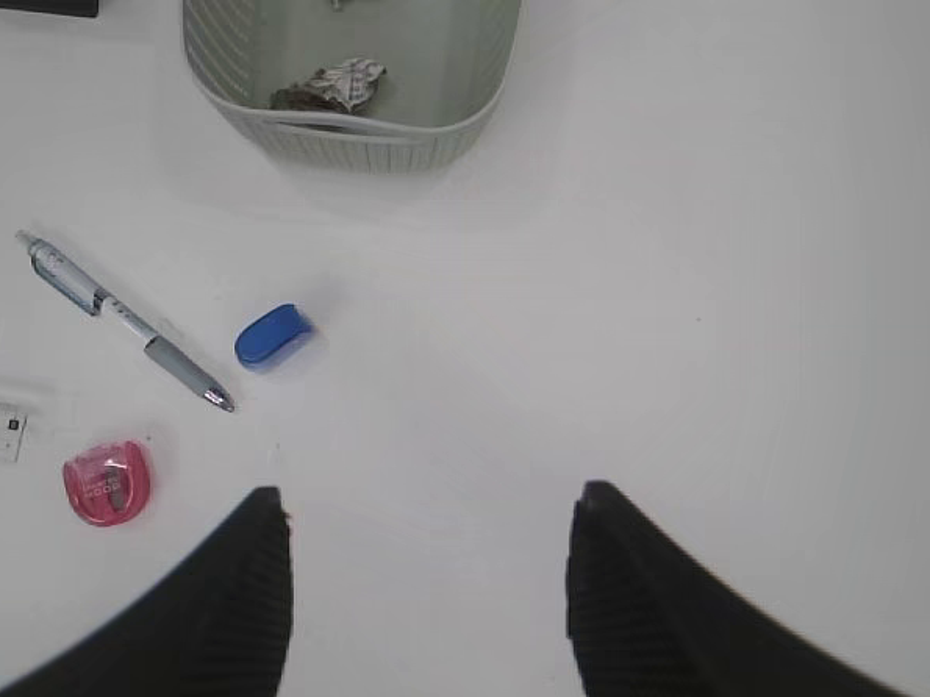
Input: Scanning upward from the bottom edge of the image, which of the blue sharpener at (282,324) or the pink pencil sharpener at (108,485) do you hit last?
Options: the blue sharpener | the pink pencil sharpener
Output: the blue sharpener
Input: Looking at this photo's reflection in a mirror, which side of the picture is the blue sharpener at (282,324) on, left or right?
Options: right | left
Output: right
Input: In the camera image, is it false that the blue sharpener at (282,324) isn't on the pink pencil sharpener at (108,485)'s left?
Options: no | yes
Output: no
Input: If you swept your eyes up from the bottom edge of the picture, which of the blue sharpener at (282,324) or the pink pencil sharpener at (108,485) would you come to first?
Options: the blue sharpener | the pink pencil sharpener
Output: the pink pencil sharpener
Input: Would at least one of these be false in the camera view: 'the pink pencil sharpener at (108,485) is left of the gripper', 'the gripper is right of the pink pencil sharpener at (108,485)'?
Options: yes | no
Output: no
